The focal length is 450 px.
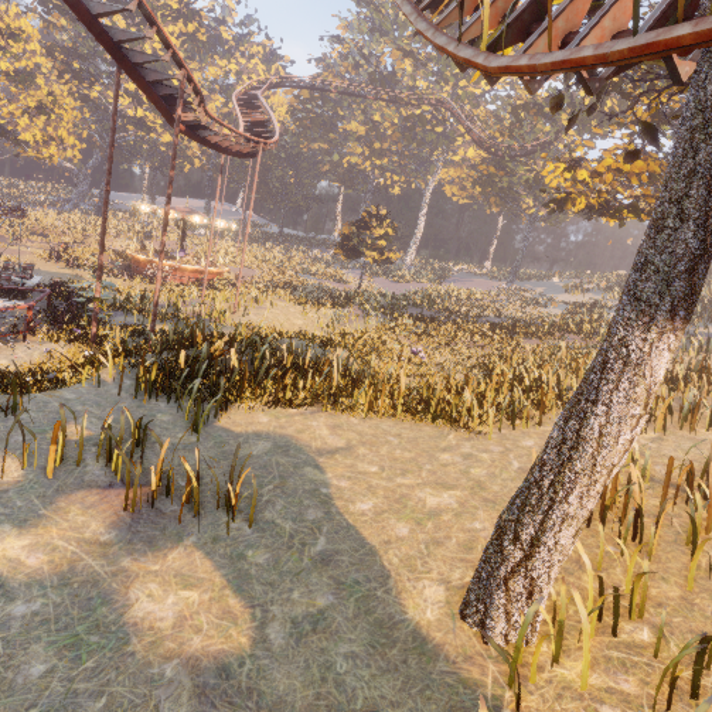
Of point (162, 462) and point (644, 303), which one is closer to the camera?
point (644, 303)

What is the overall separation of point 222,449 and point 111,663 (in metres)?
4.99

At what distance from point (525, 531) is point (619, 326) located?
7.85 feet

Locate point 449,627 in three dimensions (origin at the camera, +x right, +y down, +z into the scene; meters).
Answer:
(1.13, 3.30, 5.71)

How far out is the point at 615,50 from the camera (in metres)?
4.32

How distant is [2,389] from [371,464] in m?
8.64

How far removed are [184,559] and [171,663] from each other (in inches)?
63.8

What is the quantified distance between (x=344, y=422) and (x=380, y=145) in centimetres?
5800

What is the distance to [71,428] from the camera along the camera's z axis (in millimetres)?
8916

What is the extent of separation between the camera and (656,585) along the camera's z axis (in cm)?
660

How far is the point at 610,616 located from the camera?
237 inches

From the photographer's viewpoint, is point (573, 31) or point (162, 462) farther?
point (162, 462)

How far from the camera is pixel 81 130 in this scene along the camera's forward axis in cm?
5954

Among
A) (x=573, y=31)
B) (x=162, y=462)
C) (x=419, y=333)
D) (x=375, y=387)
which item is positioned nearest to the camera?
(x=573, y=31)

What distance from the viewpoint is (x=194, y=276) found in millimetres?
33912

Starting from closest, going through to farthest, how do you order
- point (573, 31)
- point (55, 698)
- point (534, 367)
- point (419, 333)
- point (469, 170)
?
point (55, 698), point (573, 31), point (534, 367), point (419, 333), point (469, 170)

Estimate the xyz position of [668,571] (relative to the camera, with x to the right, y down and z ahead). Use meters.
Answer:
(4.53, 3.10, 6.89)

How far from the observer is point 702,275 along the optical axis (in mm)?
4342

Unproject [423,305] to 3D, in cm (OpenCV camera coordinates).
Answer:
(512, -396, 3455)

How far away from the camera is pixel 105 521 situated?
6.77 meters

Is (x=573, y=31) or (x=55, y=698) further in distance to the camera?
(x=573, y=31)

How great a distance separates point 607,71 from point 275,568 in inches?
292

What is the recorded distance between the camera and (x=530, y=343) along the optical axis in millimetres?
22999
